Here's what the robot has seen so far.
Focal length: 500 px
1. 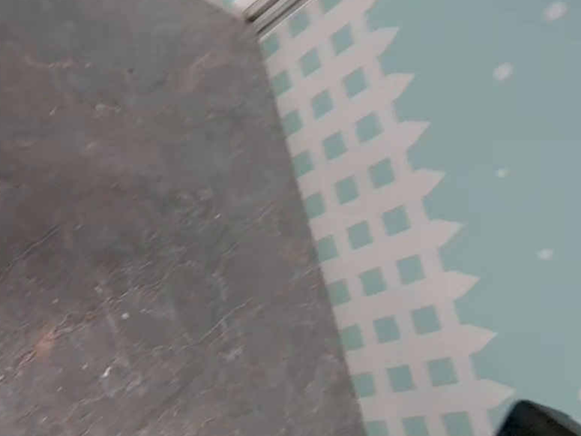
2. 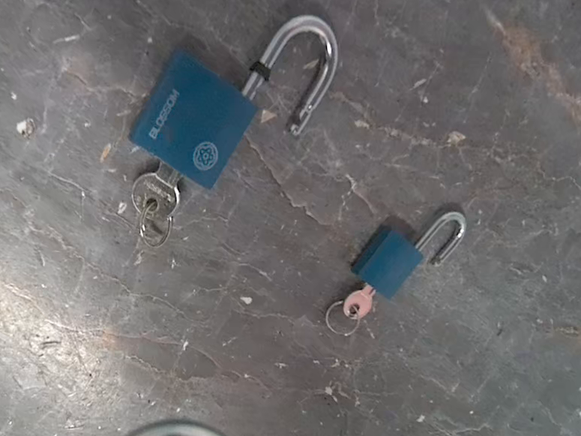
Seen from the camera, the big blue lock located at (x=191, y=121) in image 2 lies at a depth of 186 millimetres.
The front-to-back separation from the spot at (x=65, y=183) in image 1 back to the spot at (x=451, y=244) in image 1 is 283 millimetres.
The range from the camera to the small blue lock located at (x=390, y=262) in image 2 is 247 millimetres.
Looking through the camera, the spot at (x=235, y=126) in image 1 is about 619 millimetres away.
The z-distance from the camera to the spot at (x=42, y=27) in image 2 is 170 millimetres.
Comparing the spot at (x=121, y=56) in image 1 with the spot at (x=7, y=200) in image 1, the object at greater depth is the spot at (x=121, y=56) in image 1.
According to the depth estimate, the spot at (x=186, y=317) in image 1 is 434 millimetres from the camera.
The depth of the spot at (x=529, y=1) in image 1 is 638 millimetres.
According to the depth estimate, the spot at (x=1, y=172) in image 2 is 175 millimetres from the camera.
